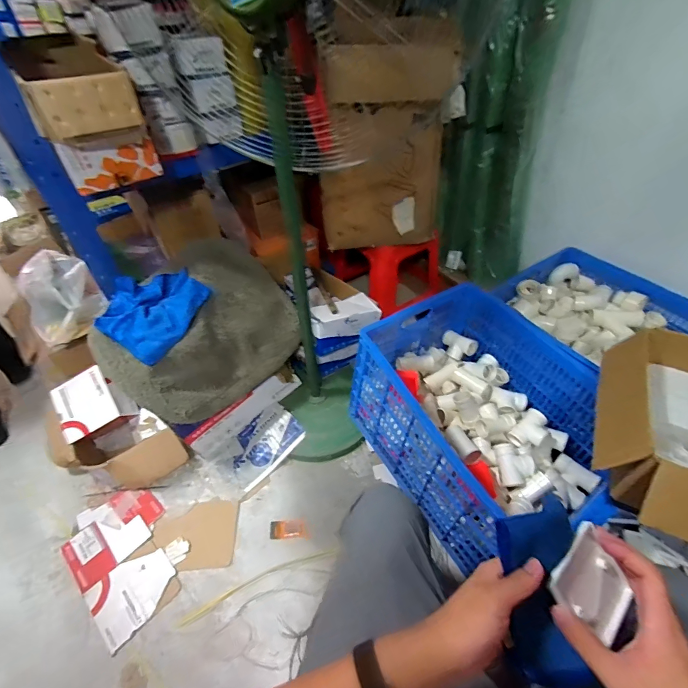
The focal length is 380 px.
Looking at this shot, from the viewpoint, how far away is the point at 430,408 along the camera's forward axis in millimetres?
1143

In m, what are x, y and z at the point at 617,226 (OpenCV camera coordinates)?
(0.885, -0.381, 1.224)

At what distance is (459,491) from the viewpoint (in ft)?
2.848

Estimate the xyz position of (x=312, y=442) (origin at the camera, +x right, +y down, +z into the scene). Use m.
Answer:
(-0.110, 0.342, 1.314)

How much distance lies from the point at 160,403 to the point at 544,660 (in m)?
0.955

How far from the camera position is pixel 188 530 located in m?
1.116

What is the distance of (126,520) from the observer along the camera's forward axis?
113.3cm

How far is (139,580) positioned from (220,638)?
0.276 meters

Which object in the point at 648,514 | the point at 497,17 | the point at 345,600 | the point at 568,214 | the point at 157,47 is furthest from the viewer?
the point at 568,214

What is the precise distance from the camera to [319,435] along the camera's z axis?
52.15 inches

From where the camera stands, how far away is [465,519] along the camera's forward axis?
888 mm

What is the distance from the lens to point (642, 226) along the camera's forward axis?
3.725 feet

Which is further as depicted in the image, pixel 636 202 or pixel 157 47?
pixel 636 202

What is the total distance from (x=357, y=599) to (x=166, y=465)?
928mm

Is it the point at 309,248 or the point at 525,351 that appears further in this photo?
the point at 309,248

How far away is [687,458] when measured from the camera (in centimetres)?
73.9

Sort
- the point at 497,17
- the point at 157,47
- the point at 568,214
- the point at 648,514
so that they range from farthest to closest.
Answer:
the point at 568,214 > the point at 497,17 > the point at 157,47 > the point at 648,514

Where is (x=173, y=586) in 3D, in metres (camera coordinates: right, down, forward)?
(-0.458, 0.652, 1.015)

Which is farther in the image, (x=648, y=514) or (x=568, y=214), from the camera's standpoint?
(x=568, y=214)

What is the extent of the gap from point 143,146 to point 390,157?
1.995 ft

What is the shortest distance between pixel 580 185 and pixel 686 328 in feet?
1.849

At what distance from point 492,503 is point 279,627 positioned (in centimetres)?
63.3

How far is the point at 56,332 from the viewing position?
116.2 centimetres
